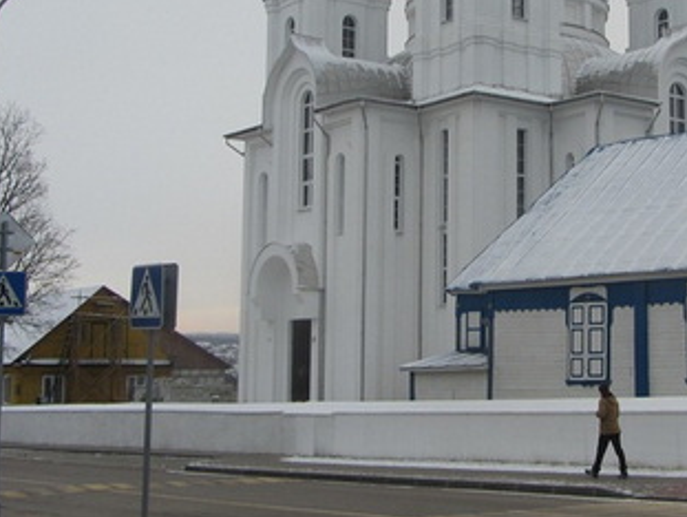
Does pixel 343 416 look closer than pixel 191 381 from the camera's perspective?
Yes

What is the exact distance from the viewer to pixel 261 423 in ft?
102

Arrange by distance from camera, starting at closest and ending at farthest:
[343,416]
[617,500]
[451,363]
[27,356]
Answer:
[617,500] → [343,416] → [451,363] → [27,356]

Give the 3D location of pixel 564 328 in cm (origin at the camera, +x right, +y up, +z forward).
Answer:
(500, -158, 3029)

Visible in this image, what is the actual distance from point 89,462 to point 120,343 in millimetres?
37042

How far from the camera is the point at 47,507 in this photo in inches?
751

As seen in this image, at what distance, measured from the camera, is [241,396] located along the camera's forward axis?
43.8m

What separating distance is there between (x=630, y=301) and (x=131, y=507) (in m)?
13.7

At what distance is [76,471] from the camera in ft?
90.1

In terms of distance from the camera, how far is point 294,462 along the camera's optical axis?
26702 millimetres

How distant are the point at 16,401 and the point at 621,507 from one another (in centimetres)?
5105

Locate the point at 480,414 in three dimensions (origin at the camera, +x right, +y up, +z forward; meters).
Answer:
(2.52, -2.85, 24.74)

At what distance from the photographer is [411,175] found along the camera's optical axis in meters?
40.0

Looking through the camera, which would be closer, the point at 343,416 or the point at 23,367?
the point at 343,416

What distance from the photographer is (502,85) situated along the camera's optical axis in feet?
127

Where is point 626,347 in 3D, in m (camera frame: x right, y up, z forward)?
(6.13, -1.95, 28.90)

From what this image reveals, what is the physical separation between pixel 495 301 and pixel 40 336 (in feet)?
118

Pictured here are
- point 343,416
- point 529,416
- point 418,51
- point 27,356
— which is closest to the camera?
point 529,416

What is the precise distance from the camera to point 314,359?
132ft

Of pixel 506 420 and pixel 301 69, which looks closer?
pixel 506 420

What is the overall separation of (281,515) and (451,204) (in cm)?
2315

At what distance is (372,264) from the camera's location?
38788 mm

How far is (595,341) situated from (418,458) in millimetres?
5797
